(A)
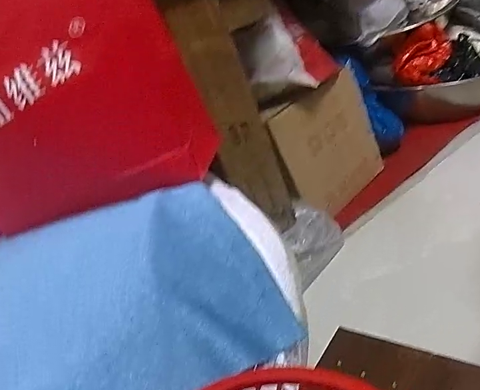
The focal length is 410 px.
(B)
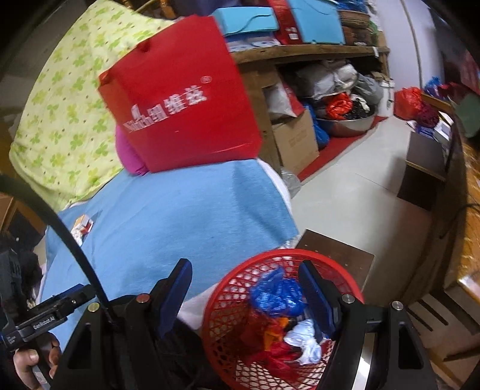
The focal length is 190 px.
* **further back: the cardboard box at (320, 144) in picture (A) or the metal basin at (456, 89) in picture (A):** The metal basin
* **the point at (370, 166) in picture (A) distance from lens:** 40.2 inches
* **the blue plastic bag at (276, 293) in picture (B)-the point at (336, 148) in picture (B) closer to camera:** The blue plastic bag at (276, 293) in picture (B)
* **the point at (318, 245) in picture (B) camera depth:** 16.5 inches
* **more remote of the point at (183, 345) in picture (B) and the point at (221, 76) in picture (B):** The point at (221, 76) in picture (B)
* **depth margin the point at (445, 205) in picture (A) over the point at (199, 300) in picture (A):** 21.5 inches
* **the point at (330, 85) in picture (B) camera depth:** 30.4 inches
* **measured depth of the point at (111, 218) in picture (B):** 16.9 inches
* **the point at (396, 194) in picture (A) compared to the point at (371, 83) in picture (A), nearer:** The point at (396, 194) in picture (A)
